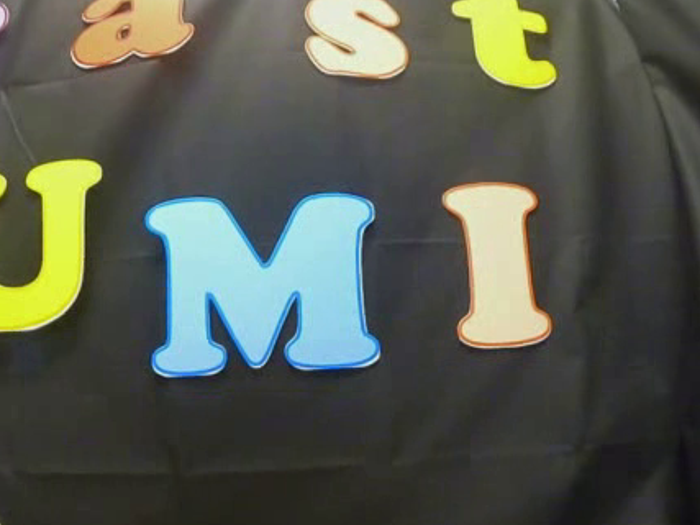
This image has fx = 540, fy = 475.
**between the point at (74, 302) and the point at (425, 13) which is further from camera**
The point at (425, 13).

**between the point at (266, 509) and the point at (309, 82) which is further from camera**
The point at (309, 82).

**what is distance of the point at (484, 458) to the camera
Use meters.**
Approximately 0.755m.

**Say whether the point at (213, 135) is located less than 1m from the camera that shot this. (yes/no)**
Yes.

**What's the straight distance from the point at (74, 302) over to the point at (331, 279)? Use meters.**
Approximately 0.390m.

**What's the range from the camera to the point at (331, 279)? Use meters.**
Approximately 0.783m.

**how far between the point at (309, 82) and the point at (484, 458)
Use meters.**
Approximately 0.736m.

